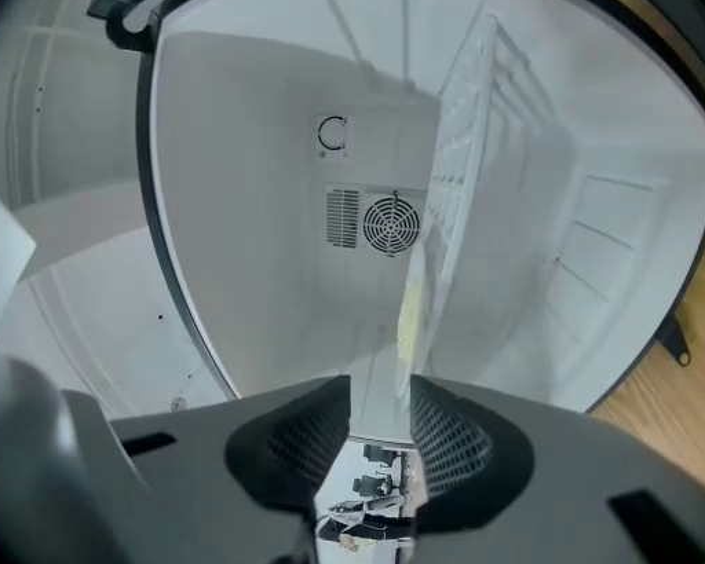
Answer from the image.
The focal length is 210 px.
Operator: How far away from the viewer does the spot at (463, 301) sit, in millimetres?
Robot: 312 millimetres
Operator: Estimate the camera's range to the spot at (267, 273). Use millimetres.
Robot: 240 millimetres
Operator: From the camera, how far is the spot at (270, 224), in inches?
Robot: 9.0 inches
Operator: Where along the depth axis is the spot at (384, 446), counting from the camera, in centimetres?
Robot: 20.2 centimetres
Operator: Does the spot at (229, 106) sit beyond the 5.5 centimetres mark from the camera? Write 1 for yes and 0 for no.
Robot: 1
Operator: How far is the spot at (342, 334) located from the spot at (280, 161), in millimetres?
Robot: 260 millimetres
